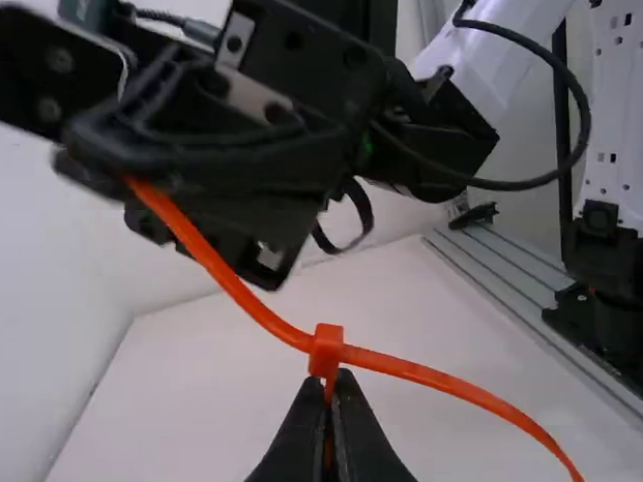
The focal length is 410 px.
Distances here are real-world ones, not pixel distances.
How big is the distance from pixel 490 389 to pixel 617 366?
0.13 metres

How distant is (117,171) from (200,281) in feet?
2.87

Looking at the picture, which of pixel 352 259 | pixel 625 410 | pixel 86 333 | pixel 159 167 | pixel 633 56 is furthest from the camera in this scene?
pixel 352 259

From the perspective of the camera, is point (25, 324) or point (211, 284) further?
point (211, 284)

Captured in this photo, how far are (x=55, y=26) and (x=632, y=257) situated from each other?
418 millimetres

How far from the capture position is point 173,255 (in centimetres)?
88.2

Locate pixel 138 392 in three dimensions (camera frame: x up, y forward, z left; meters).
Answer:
(-0.242, 0.640, 0.292)

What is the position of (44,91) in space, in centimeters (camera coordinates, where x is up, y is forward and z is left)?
(5.3, 14.4, 9.8)

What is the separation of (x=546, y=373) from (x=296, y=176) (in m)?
0.48

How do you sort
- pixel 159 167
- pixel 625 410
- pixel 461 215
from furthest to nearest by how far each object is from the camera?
pixel 461 215 > pixel 625 410 > pixel 159 167

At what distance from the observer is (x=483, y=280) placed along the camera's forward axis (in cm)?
64.6

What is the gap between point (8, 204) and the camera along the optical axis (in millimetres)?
645

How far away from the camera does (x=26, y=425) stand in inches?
21.08

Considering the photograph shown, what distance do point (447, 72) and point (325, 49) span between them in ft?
0.44

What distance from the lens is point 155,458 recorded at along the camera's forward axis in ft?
1.64

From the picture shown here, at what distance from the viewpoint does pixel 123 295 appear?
895 millimetres

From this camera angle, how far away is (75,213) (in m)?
0.83

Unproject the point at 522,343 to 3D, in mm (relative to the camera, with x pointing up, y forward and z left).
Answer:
(-135, 522, -264)

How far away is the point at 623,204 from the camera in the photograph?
0.34 meters

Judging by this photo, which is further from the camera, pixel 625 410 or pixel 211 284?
pixel 211 284

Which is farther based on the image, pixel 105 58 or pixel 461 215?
pixel 461 215

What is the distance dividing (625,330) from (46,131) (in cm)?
48.1

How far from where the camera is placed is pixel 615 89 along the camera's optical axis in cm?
32.3
